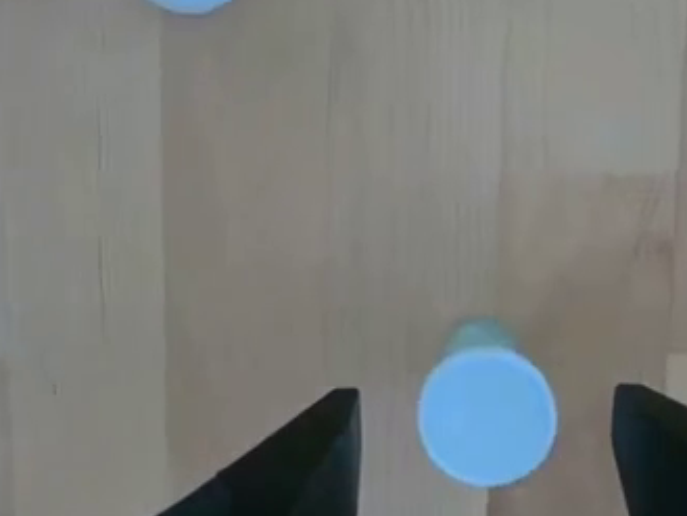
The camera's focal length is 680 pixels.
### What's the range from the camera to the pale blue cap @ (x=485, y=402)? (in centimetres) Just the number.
12.5

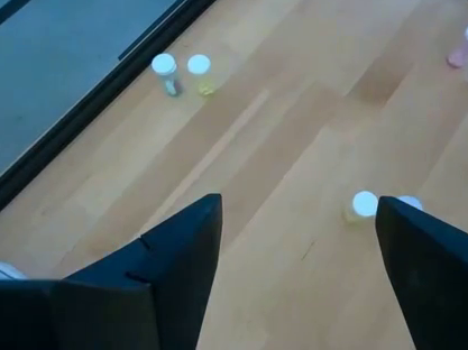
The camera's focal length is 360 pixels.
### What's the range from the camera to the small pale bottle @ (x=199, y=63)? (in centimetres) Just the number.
43.0

